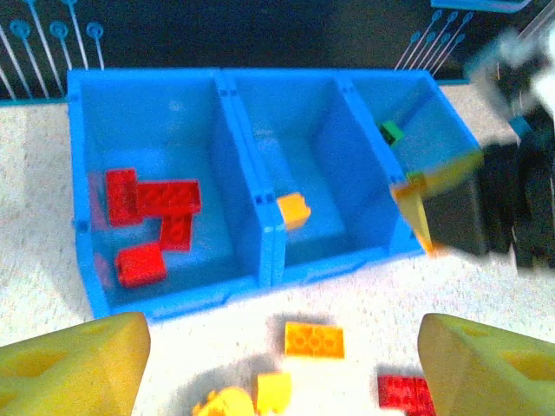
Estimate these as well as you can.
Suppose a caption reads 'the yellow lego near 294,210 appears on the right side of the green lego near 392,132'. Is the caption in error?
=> Yes.
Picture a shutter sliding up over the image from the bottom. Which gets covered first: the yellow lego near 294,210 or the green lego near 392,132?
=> The yellow lego.
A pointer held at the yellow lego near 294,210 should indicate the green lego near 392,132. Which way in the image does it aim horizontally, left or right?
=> Right.
